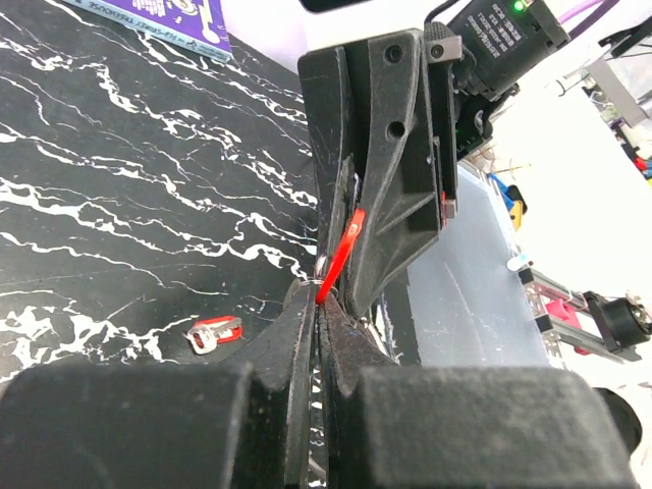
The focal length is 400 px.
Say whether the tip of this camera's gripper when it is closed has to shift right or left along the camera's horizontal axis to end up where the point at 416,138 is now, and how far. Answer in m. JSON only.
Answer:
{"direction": "right", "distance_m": 0.049}

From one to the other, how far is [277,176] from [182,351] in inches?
10.23

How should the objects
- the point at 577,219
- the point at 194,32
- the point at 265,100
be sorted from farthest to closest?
the point at 577,219 > the point at 265,100 > the point at 194,32

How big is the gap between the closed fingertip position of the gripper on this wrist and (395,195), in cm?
7.5

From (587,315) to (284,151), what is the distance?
851 millimetres

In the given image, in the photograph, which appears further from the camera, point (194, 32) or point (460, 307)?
point (460, 307)

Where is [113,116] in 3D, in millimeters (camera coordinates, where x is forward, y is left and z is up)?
(395, 204, 130)

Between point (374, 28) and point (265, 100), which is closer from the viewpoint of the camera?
point (374, 28)

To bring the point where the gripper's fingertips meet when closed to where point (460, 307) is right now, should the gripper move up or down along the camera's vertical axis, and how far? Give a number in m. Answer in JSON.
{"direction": "down", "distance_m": 0.076}

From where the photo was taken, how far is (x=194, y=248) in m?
0.38

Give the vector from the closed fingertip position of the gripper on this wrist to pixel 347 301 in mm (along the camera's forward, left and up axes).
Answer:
(9, -13, -2)

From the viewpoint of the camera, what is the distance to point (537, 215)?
7.891ft

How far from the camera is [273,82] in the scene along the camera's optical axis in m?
0.61

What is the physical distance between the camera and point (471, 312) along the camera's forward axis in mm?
645

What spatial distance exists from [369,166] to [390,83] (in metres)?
0.04

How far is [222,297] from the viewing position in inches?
14.64

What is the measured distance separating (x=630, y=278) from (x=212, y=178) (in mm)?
2301

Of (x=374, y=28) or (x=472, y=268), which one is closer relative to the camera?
(x=374, y=28)

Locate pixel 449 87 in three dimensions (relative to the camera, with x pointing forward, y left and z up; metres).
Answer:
(0.192, -0.063, 0.077)

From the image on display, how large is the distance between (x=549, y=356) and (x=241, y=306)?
64.4 cm

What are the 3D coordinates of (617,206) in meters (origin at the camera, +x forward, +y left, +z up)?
(2.094, -1.587, 0.218)

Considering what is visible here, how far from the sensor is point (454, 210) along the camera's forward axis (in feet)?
0.70

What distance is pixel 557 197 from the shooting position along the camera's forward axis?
2335mm

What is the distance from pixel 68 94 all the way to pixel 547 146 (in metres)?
2.69

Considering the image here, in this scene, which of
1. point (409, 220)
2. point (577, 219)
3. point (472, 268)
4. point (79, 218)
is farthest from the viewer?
point (577, 219)

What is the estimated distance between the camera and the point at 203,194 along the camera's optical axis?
0.42 metres

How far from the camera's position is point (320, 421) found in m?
0.37
